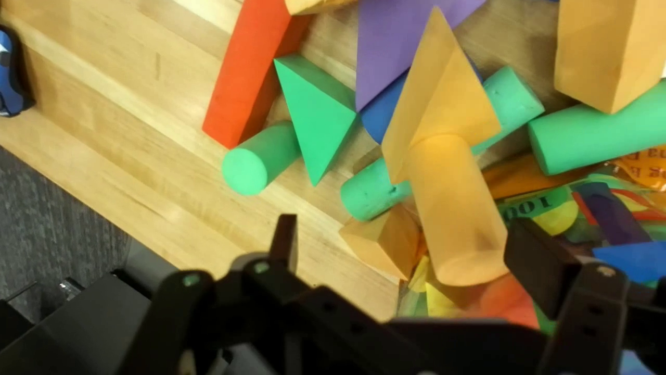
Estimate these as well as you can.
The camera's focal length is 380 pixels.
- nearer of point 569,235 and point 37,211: point 569,235
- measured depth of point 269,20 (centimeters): 26
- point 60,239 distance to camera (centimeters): 257
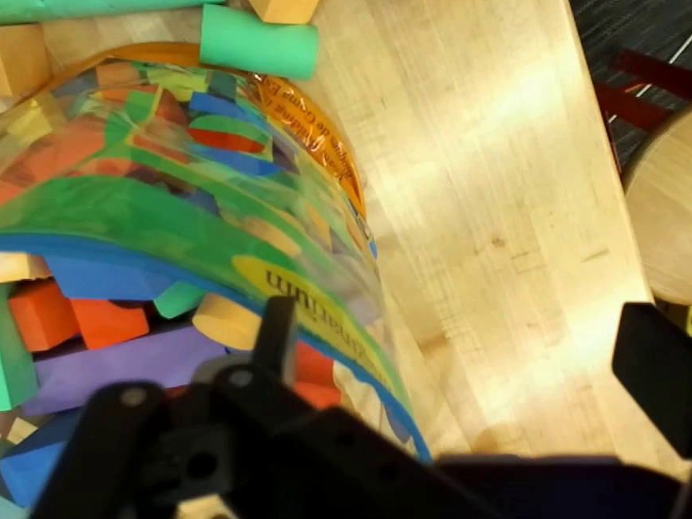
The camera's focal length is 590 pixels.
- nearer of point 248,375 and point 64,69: point 248,375
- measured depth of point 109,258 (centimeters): 16
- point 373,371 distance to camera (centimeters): 20
